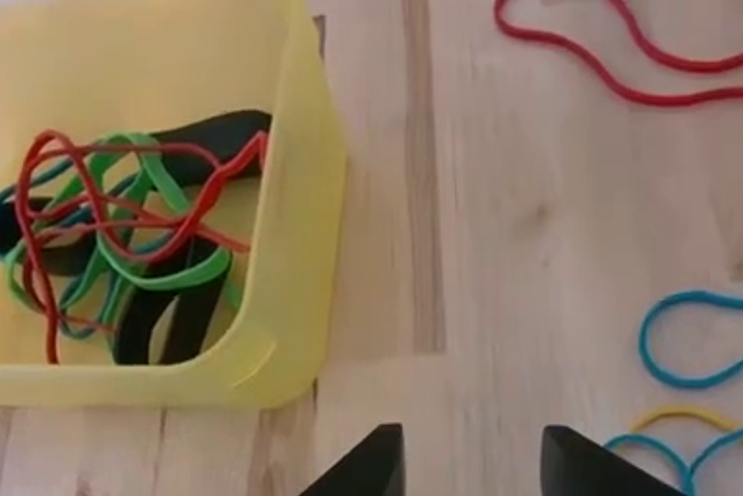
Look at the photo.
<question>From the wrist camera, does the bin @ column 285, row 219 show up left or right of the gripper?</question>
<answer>Left.</answer>
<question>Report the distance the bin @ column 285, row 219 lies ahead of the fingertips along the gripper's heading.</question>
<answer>71 mm.</answer>
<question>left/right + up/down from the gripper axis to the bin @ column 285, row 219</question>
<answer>Left: 45 mm; up: 29 mm.</answer>
